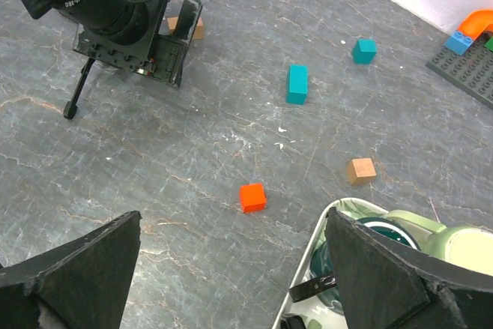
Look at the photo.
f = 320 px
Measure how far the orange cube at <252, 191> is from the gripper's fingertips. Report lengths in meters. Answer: 0.225 meters
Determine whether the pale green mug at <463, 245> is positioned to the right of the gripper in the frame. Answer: Yep
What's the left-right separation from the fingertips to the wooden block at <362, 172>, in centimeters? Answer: Right by 15.5 centimeters
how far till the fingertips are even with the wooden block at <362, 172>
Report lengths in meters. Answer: 0.175 meters
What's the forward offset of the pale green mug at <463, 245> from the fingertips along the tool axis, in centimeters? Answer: 5.7 centimeters
